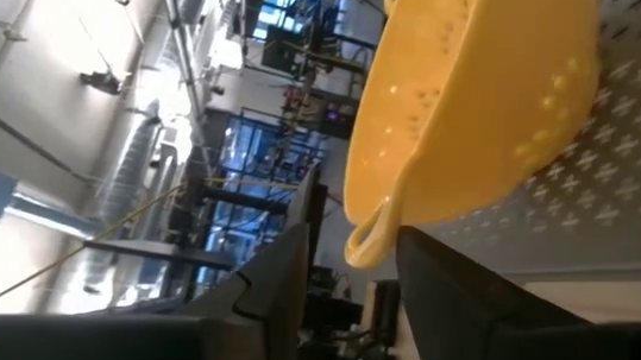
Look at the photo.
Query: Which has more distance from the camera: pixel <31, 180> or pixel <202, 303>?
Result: Pixel <31, 180>
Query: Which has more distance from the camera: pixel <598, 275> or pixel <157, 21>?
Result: Pixel <157, 21>
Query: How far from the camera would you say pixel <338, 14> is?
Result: Approx. 494 centimetres
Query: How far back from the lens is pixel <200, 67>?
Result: Approx. 460 centimetres
